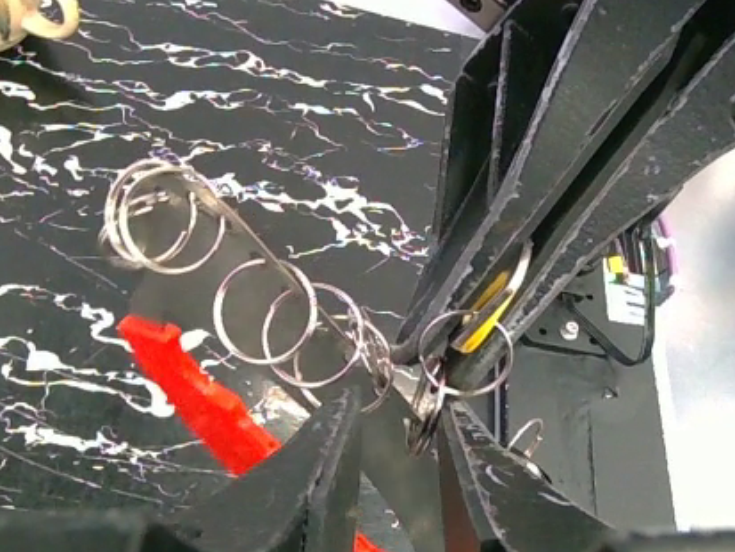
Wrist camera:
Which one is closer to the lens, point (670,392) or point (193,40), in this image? point (670,392)
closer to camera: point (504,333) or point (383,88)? point (504,333)
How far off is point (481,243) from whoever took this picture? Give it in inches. 5.2
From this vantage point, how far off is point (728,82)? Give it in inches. 4.6
